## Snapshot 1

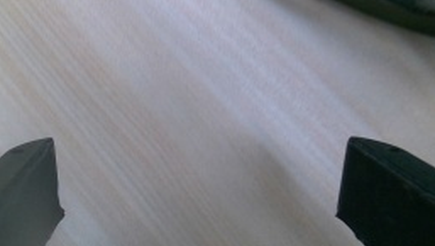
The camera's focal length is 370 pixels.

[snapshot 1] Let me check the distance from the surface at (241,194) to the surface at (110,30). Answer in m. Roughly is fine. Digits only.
0.08

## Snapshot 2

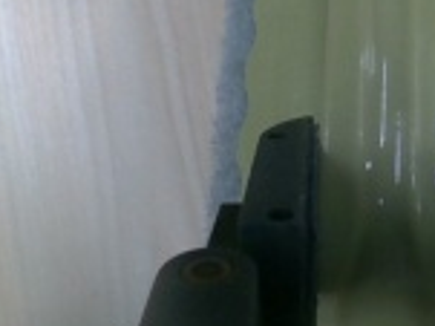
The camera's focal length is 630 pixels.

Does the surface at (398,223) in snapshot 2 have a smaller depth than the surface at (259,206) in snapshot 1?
yes

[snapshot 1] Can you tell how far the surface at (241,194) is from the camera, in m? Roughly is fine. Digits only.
0.15

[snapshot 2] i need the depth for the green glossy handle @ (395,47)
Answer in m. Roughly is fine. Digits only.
0.09

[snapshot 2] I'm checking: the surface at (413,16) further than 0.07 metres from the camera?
yes

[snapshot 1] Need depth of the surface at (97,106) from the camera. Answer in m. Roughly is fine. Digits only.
0.15

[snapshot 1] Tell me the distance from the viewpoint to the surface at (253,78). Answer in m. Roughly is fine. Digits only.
0.15

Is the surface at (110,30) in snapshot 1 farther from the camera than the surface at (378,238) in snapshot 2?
yes

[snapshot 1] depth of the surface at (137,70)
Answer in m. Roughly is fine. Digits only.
0.15

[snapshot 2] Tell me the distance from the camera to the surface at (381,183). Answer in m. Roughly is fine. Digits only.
0.09

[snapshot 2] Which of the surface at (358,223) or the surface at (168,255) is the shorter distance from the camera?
surface at (358,223)

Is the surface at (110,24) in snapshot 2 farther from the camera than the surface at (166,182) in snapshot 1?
yes

